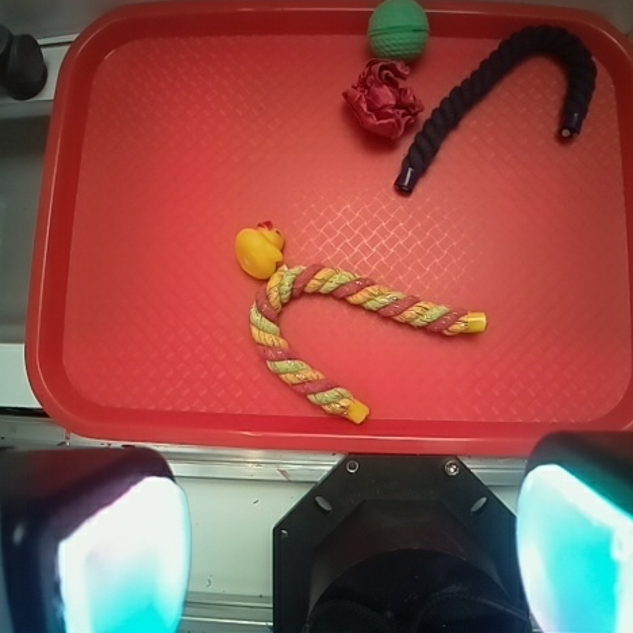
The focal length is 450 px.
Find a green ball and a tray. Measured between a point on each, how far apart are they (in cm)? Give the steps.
Green ball: pixel (398, 29), depth ≈ 29.1 cm
Tray: pixel (169, 187), depth ≈ 30.7 cm
Offset across the image ≈ 18.8 cm
Depth offset = 30.7 - 29.1 = 1.6 cm
Total distance = √(offset across the image² + depth offset²) = √(18.8² + 1.6²) = 18.9 cm
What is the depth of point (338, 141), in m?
0.308
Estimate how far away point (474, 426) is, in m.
0.283
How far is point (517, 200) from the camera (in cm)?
30.1
